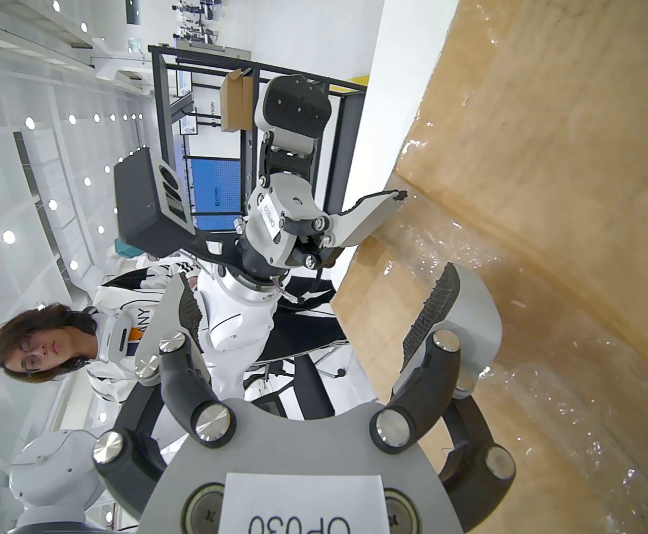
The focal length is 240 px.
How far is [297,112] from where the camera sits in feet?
0.602

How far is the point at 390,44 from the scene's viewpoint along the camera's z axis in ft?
1.089

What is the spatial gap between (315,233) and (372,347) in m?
0.108

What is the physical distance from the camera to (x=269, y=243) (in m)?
0.194

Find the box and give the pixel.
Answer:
(531,202)

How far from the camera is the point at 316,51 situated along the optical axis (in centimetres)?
189.5

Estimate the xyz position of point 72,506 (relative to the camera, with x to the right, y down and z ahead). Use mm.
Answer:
(-364, 375, 325)

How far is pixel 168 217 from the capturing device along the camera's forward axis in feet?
0.453

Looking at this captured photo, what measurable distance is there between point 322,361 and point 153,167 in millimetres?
2065

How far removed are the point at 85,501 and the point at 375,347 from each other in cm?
53.8

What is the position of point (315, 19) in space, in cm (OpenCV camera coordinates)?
(3.9, -197.0, 184.6)

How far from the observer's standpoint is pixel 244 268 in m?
0.225

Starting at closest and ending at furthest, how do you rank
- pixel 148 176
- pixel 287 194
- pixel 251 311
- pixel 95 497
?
1. pixel 148 176
2. pixel 287 194
3. pixel 251 311
4. pixel 95 497

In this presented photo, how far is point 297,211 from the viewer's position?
181 millimetres

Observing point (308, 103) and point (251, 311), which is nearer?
point (308, 103)

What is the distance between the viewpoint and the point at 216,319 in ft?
0.897

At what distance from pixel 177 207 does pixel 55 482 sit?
49.6 cm

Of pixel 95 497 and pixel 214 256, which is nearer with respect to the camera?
pixel 214 256
